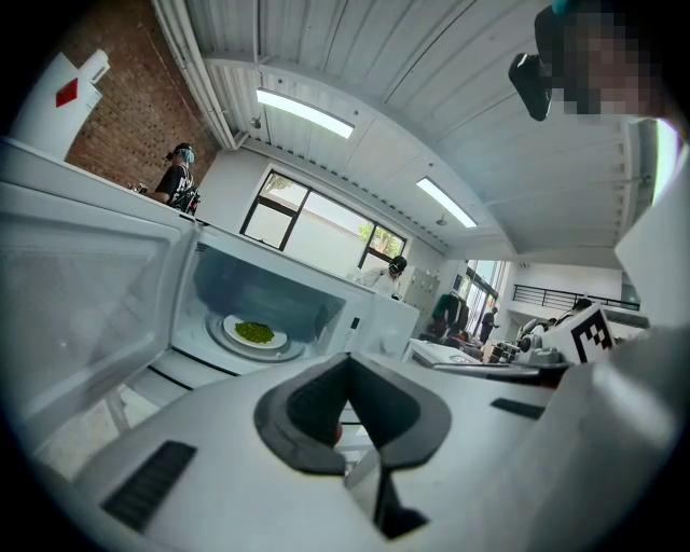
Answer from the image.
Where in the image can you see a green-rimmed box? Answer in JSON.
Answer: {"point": null}
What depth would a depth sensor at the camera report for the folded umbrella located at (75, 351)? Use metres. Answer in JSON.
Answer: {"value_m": null}
